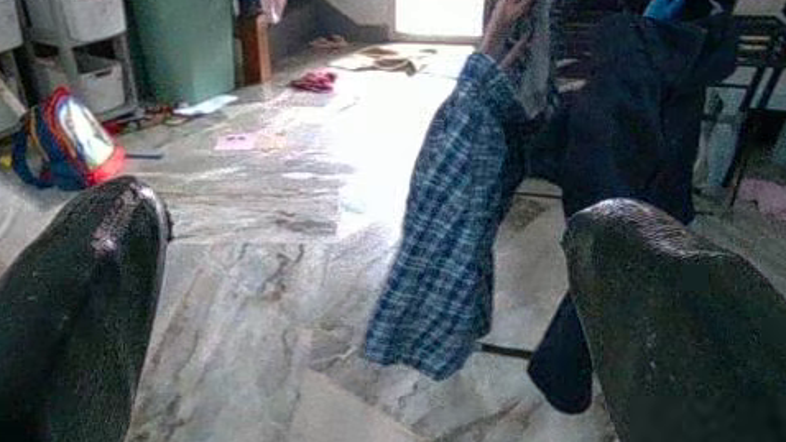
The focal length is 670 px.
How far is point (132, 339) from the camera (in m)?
0.085
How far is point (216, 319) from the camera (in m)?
1.381
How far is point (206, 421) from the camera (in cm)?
113.4
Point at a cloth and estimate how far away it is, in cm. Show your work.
Pixel: (433, 311)
Opposite edges: (417, 369), (503, 72)
Size in the image = √((503 - 417)² + (369 - 72)²) = 309 px
Actual size ≈ 32.2 cm
Depth = focal length × actual size / size in the image = 670 × 32.2 / 309 = 69.8 cm
